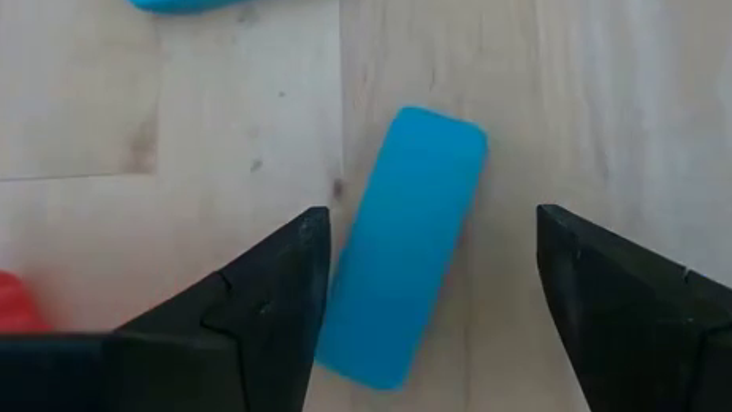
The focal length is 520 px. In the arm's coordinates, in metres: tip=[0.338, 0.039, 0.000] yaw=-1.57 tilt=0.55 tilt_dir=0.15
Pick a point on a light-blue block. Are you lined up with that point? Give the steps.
Light-blue block: pixel (401, 241)
Spot straight below the gripper: (428, 224)
Gap right in the picture ≈ -0.005 m
Gap up in the picture ≈ -0.003 m
Picture right, in the arm's axes = (cos(yaw), sin(yaw)) = (cos(-1.57), sin(-1.57)) = (0.001, -1.000)
Picture up, in the arm's axes = (-sin(yaw), cos(yaw)) = (1.000, 0.001)
Move = gap right × picture right + gap up × picture up = -0.005 × (0.001, -1.000) + (-0.003) × (1.000, 0.001) = (-0.003, 0.005) m
Target = tip + move = (0.338, 0.039) + (-0.003, 0.005) = (0.335, 0.044) m
Length of the move = √((-0.003)² + 0.005²) = 0.006 m
Lined up (within 0.02 m)? 0.006 < 0.02, so yes
